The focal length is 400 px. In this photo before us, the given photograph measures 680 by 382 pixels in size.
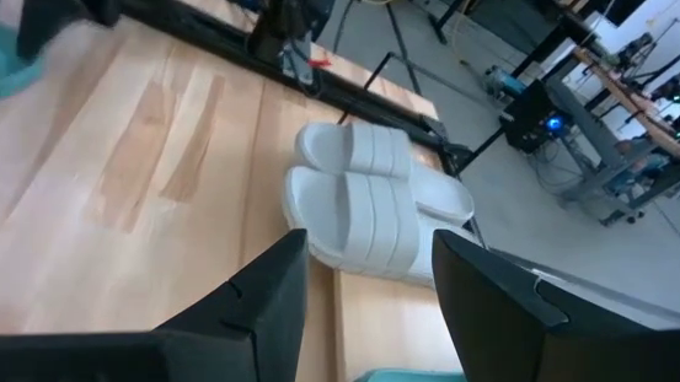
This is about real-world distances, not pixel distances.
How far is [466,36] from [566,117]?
6.633ft

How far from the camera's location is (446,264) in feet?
0.334

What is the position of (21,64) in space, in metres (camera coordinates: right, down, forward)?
(-0.300, -0.119, 0.371)

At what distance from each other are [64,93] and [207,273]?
0.799 ft

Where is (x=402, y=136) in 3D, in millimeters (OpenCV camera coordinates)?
(78, -67, 495)

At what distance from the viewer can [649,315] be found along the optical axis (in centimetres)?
279.7

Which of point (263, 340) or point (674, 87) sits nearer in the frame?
point (263, 340)

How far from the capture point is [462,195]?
0.558 m

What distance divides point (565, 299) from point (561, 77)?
4.296 metres

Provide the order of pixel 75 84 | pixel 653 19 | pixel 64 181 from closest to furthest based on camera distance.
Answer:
pixel 64 181 < pixel 75 84 < pixel 653 19

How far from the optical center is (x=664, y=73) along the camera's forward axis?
11.667ft

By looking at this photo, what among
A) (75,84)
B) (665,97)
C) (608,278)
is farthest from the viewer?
(665,97)

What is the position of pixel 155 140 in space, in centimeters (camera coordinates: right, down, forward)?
(-20.1, -5.5, 43.5)

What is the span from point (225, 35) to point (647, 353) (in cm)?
65.5

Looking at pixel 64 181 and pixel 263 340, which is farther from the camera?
pixel 64 181

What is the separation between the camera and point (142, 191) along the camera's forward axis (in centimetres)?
39.0

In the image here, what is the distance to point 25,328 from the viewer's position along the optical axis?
278mm

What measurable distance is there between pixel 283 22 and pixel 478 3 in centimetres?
486.8

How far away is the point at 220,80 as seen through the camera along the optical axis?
560 mm

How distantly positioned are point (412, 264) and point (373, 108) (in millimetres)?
378

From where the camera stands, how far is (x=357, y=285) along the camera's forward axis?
398 mm

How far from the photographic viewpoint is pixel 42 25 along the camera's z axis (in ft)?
1.230

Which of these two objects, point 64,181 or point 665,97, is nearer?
point 64,181
